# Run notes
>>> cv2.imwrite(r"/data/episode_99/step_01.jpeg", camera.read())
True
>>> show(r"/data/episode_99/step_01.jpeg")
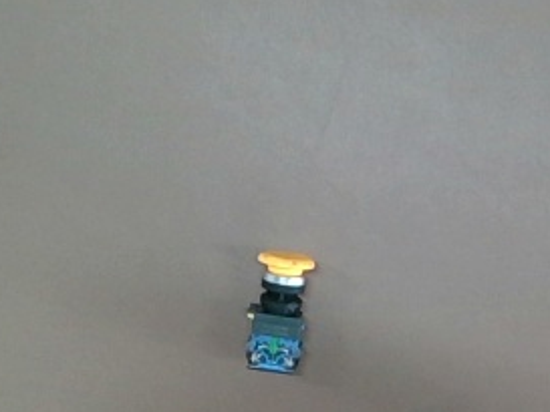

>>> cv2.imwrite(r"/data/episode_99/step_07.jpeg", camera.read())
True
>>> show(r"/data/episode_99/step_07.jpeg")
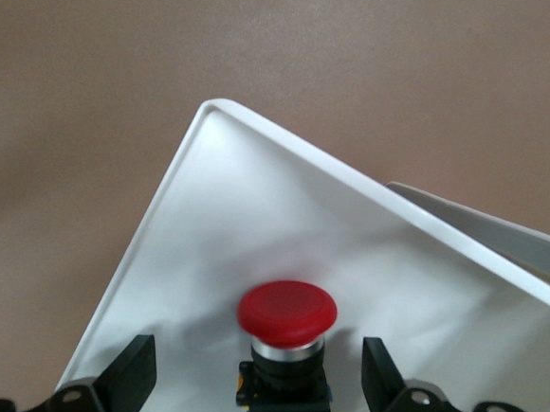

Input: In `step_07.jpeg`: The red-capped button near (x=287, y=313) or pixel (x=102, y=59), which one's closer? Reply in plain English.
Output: Of the red-capped button near (x=287, y=313) and pixel (x=102, y=59), the one nearer the lens is the red-capped button near (x=287, y=313).
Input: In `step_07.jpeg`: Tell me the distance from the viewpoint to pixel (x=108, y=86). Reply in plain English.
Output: The camera sees pixel (x=108, y=86) at a depth of 280 millimetres.
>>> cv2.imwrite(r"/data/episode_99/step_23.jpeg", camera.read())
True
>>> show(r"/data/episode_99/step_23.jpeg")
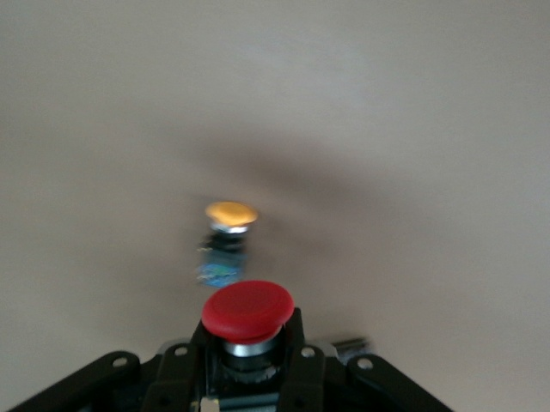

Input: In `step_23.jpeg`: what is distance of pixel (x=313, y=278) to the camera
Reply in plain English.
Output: Pixel (x=313, y=278) has a depth from the camera of 341 millimetres.
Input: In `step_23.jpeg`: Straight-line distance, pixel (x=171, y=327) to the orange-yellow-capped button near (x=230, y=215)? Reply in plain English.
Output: Measured in 3D, the distance from pixel (x=171, y=327) to the orange-yellow-capped button near (x=230, y=215) is 165 millimetres.
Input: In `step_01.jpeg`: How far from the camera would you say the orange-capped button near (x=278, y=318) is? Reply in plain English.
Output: Relative to the camera, the orange-capped button near (x=278, y=318) sits at a depth of 521 millimetres.
